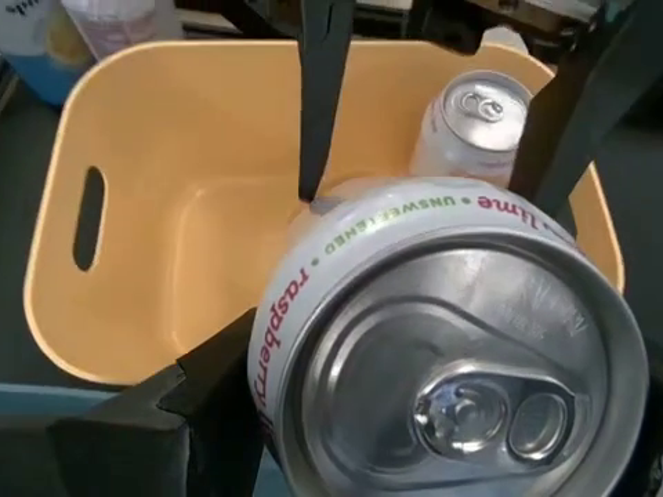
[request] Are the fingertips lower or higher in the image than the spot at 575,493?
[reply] higher
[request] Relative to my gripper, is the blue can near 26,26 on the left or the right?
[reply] left
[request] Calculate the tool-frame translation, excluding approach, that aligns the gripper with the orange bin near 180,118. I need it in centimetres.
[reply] left by 12.9, then up by 3.6
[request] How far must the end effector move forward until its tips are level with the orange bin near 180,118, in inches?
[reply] 8.2
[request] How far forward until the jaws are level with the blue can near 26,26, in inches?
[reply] 9.5
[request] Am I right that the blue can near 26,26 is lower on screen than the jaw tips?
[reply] no
